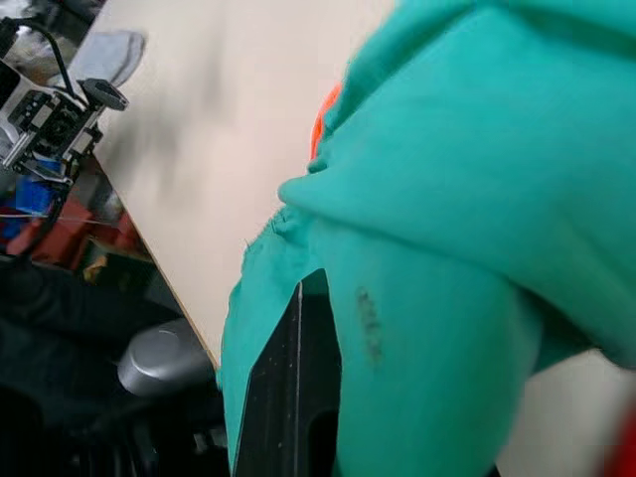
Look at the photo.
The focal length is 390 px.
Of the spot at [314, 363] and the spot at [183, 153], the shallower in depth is the spot at [314, 363].
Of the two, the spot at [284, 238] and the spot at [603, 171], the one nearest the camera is the spot at [603, 171].
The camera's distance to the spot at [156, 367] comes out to 0.51 metres.
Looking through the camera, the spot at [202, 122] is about 0.41 metres away.
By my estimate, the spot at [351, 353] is 0.06 metres from the camera.
